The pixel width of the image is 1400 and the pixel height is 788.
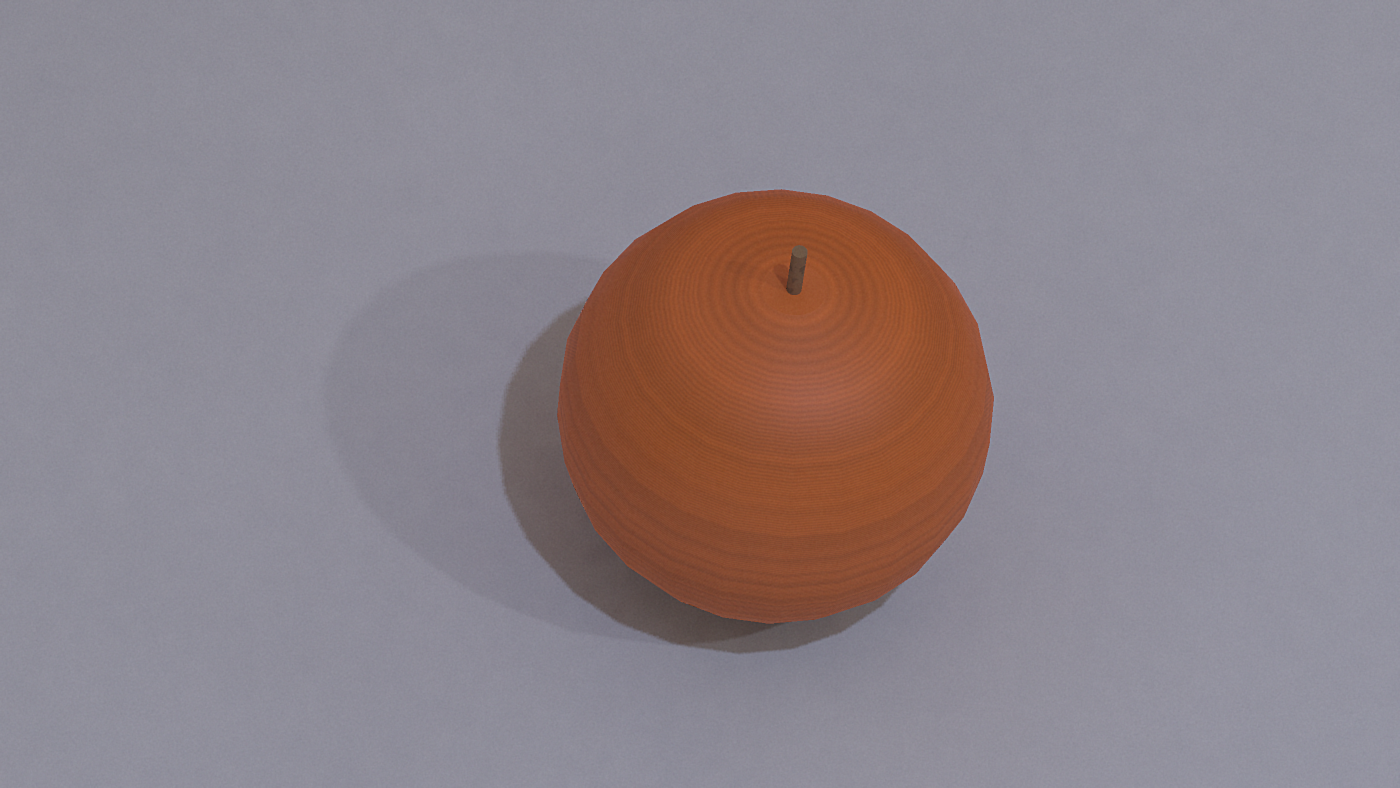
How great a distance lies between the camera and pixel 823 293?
30.75 inches

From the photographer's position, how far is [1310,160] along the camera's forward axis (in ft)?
2.92

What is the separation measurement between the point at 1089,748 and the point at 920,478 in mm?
63

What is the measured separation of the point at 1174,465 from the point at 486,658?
0.419 ft

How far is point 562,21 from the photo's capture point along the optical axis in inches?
35.23

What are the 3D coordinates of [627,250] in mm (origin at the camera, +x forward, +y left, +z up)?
(805, 12, 24)

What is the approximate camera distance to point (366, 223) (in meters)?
0.86

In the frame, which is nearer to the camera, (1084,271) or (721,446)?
(721,446)

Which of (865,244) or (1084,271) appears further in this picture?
(1084,271)

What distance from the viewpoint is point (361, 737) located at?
0.80 m

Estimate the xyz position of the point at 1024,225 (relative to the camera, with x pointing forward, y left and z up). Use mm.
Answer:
(876, -59, 30)

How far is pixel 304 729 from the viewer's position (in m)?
0.81

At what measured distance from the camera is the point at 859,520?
780 millimetres

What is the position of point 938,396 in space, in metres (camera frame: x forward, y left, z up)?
(0.784, -0.039, 0.000)

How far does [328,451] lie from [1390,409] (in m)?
0.19

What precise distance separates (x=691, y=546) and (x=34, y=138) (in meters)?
0.16

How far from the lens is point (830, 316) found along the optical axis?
0.78 metres

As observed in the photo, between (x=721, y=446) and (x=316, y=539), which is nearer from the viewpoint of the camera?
(x=721, y=446)

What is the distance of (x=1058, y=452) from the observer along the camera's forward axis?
2.783ft

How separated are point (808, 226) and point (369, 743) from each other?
113 mm
